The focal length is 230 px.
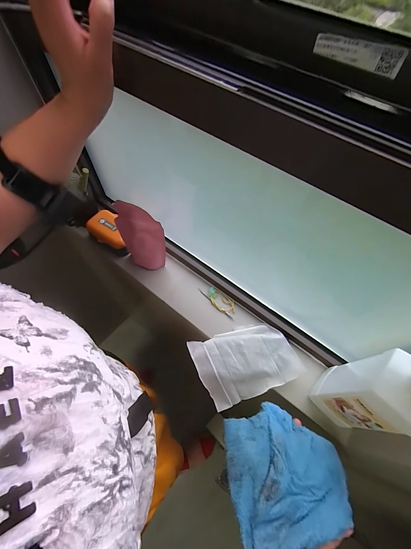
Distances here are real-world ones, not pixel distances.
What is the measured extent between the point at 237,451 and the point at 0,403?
1.028 feet

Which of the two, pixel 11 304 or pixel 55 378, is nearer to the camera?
pixel 55 378

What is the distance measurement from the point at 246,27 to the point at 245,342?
18.22 inches

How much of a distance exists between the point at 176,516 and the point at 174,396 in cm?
49.4

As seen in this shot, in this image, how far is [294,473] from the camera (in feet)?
1.07

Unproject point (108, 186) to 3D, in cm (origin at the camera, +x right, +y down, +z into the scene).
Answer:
(-25.0, -22.4, 61.4)

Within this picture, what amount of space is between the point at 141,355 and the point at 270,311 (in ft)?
3.61

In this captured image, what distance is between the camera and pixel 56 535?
0.14m

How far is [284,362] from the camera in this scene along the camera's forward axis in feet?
1.53

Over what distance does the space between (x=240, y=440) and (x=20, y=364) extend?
1.027 ft

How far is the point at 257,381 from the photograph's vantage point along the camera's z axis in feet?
1.51

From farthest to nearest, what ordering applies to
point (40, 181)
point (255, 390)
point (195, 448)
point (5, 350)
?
point (195, 448)
point (255, 390)
point (40, 181)
point (5, 350)

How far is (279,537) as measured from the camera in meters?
0.28

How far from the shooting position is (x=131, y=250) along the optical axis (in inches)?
22.83

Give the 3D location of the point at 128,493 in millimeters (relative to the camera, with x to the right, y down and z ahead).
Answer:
(-67, 189, 196)

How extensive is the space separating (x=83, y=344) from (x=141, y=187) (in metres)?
0.44

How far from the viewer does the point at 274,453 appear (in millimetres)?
328

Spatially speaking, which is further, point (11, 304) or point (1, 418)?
point (11, 304)

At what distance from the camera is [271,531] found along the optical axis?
28.9 cm

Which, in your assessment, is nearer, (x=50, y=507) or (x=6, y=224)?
(x=50, y=507)

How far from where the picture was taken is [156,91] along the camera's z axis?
10.68 inches

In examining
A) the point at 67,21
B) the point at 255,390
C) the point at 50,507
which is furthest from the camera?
the point at 255,390

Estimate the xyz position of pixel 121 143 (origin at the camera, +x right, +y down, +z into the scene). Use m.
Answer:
(-0.165, -0.253, 0.469)
